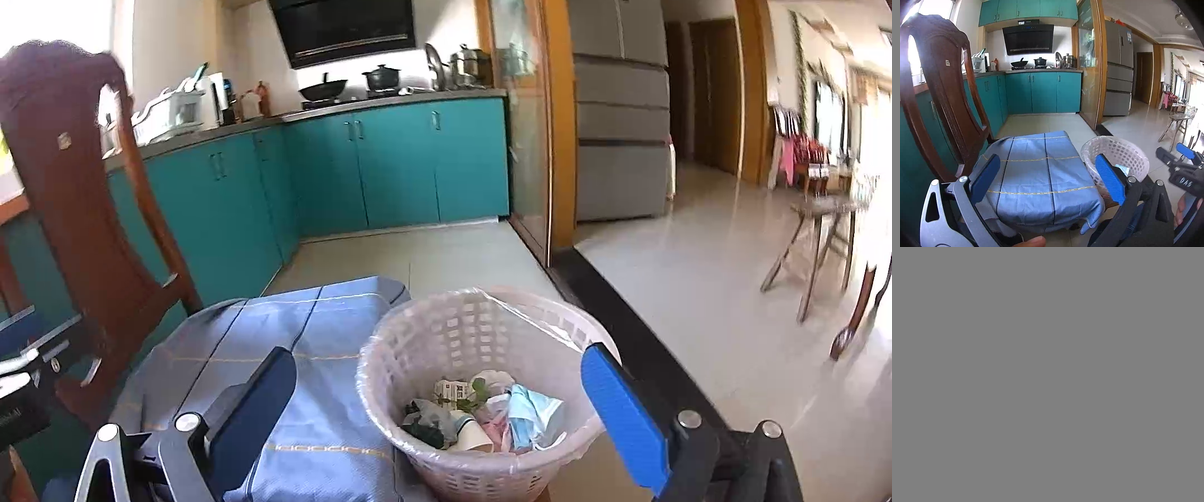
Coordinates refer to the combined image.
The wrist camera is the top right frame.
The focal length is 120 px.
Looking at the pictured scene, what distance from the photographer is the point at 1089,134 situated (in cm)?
146.6

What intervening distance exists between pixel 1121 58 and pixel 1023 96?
1.91 meters

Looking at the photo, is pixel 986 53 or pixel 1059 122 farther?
pixel 1059 122

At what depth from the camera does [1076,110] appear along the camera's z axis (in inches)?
82.33

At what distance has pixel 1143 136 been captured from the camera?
1.33 m

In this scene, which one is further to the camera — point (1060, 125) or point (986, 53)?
point (1060, 125)

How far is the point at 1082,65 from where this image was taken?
1.79 metres

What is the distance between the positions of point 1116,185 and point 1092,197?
27.8cm

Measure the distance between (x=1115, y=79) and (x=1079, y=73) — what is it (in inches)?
26.60

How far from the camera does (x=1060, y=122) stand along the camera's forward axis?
182.0 cm

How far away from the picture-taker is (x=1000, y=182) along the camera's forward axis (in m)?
0.34

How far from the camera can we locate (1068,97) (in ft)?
6.47

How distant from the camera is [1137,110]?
2.42 meters

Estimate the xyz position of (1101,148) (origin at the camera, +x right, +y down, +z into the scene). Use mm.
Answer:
(257, 121, 500)

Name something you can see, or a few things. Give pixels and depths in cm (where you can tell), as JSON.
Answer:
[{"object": "blue-checked tablecloth", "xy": [1036, 167], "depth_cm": 41.1}, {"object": "dark wooden chair", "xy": [943, 99]}, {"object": "fridge", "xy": [1118, 75], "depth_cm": 168.0}]

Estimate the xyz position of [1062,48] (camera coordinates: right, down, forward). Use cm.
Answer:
(30.9, -154.8, 206.8)

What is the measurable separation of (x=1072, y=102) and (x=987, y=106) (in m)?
1.42

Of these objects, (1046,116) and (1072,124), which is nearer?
(1072,124)
